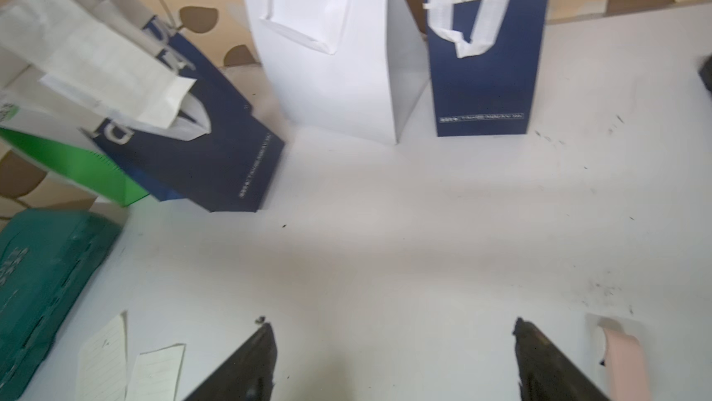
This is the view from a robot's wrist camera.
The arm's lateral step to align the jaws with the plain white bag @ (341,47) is 0.07 meters left.
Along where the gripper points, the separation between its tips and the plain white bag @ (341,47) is 0.32 meters.
